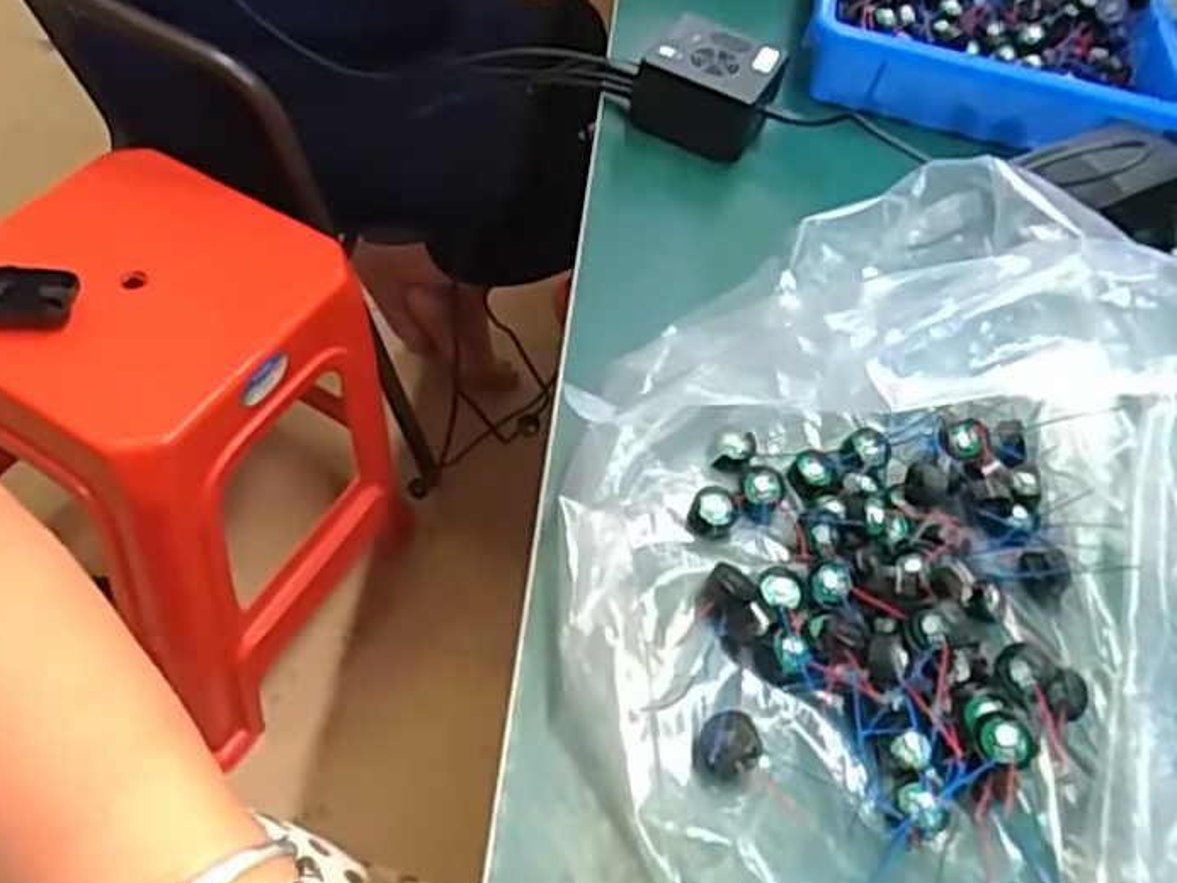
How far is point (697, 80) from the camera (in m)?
0.64
